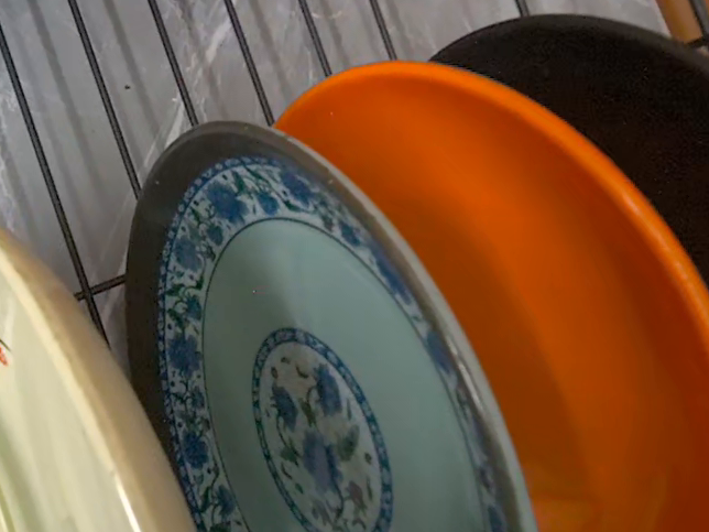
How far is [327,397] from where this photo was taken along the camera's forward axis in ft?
0.59

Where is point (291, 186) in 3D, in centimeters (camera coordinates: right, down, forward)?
(-1.5, -1.7, 16.5)

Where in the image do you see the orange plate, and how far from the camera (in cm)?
(571, 327), 16.9 cm

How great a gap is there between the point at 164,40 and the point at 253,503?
0.15 meters

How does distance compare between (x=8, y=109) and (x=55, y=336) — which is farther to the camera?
(x=8, y=109)

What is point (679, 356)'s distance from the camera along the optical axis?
0.15 m

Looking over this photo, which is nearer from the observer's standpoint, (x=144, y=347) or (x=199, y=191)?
(x=199, y=191)

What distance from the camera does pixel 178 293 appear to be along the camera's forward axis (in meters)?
0.22

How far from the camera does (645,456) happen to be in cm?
16.7

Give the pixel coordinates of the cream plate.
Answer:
(57, 476)

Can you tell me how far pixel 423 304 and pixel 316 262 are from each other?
1.62 inches

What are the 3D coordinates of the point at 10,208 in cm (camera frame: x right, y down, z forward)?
(-11.7, -1.8, 23.1)

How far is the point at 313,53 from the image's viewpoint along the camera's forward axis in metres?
0.29

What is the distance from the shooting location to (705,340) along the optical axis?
0.492 feet

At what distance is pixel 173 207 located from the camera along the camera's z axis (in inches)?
7.96

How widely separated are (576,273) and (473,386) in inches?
1.69

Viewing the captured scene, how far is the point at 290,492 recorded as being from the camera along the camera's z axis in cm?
20.3

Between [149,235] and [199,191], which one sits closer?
[199,191]

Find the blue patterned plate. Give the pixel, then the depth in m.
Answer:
[322, 429], 0.185 m

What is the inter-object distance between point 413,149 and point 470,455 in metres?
0.07
